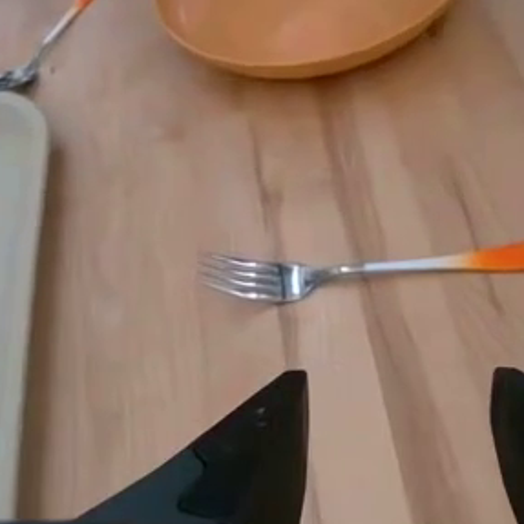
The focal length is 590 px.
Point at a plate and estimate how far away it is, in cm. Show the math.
Position in the image: (274, 19)
Endpoints: (161, 20), (433, 20)
Span in pixels = 433 - 161 = 272 px
Actual span: about 20.1 cm
Distance from the camera = focal length * actual span / span in pixels = 590 * 20.1 / 272 = 43.6 cm
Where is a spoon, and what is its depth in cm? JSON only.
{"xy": [10, 81], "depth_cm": 47.3}
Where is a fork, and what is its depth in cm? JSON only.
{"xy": [251, 280], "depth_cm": 35.3}
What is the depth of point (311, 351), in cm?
32.5
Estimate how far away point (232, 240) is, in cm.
36.9
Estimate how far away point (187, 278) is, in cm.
36.1
